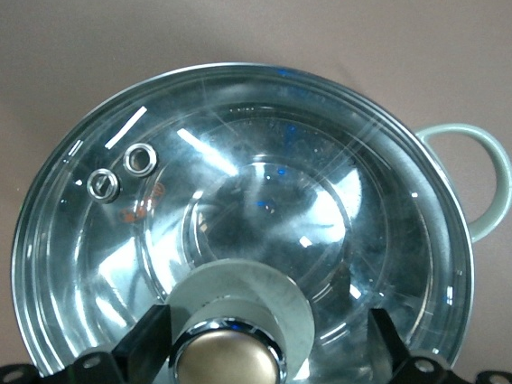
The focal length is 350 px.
The move that takes the tool tip to the shiny round pot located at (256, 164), in its own frame, is 12 millimeters to the left, 76 millimeters up and 61 millimeters forward.
